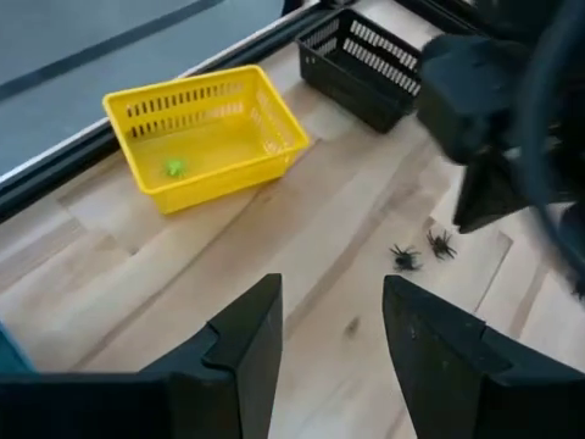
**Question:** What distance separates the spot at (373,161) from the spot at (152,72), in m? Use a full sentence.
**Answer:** The straight-line distance between the spot at (373,161) and the spot at (152,72) is 1.446 meters.

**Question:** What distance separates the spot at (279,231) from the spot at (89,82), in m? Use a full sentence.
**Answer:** The straight-line distance between the spot at (279,231) and the spot at (89,82) is 1.495 meters.

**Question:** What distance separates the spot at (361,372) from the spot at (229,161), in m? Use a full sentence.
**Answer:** The straight-line distance between the spot at (361,372) and the spot at (229,161) is 0.232 meters.

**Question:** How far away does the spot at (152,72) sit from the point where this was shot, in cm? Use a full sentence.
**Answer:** Looking through the camera, the spot at (152,72) is about 161.0 centimeters away.

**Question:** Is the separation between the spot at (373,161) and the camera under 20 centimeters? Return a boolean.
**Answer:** False

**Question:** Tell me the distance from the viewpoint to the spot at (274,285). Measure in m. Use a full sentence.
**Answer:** Looking through the camera, the spot at (274,285) is about 0.095 meters away.

